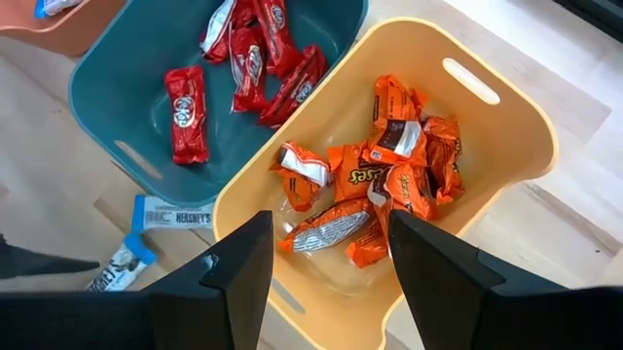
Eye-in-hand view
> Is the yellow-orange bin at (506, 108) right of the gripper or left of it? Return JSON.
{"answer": "right"}
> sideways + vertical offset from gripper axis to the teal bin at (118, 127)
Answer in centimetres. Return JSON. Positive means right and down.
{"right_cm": -16.4, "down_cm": -0.2}
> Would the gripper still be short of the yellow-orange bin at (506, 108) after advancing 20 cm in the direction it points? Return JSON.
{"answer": false}
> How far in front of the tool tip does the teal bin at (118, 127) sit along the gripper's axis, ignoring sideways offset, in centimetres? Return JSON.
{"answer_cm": 15.1}
